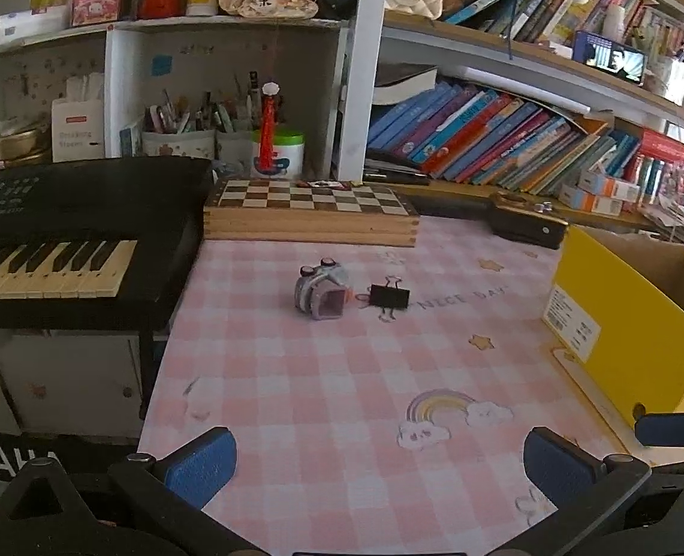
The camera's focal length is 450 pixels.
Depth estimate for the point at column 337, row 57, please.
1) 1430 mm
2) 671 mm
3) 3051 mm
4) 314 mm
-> 2) 671 mm
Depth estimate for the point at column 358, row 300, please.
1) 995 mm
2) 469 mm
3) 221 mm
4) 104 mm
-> 2) 469 mm
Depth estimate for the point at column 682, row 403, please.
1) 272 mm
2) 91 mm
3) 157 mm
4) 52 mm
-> 1) 272 mm
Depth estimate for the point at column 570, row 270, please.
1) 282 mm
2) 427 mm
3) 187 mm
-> 2) 427 mm
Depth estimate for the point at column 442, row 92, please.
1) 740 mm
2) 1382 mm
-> 1) 740 mm
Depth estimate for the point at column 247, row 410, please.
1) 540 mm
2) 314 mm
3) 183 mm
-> 2) 314 mm
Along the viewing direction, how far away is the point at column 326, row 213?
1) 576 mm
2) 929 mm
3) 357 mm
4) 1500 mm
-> 1) 576 mm
